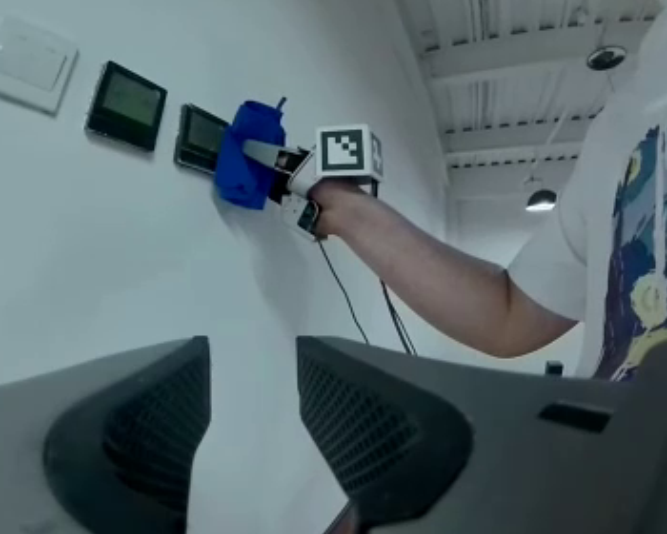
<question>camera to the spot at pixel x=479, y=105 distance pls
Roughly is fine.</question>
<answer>3260 millimetres, roughly.</answer>
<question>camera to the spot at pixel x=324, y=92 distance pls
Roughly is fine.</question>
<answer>705 millimetres, roughly.</answer>
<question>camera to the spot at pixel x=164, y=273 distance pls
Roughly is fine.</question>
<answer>323 millimetres, roughly.</answer>
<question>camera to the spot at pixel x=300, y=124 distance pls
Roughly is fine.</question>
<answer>591 millimetres, roughly.</answer>
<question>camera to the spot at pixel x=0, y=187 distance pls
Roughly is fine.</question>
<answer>139 millimetres, roughly.</answer>
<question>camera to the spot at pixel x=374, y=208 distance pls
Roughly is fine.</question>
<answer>364 millimetres, roughly.</answer>
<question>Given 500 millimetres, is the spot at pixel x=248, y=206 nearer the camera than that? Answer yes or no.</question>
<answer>yes</answer>
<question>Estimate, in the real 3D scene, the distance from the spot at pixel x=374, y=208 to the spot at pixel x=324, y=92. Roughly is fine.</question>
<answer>About 530 millimetres.</answer>
